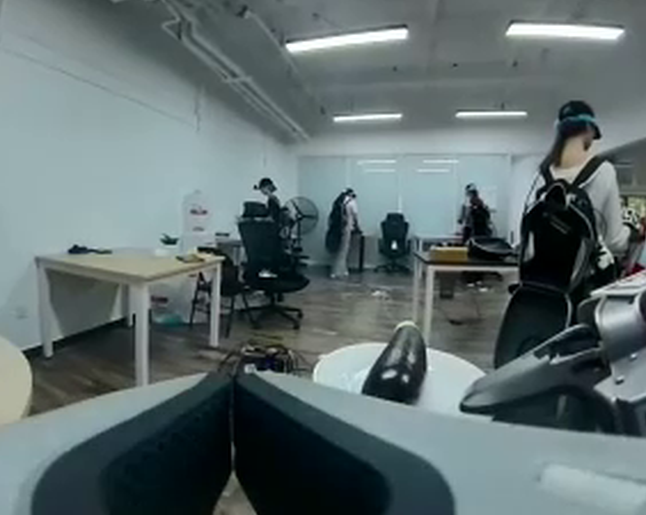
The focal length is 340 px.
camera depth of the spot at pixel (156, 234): 3.27 metres
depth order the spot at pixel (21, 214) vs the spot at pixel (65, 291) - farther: the spot at pixel (65, 291)
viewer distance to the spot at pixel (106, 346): 2.38 metres
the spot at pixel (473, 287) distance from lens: 5.63 metres
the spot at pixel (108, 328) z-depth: 2.66 metres
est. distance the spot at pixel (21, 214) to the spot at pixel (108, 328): 1.33 metres
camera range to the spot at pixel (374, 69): 5.87 metres
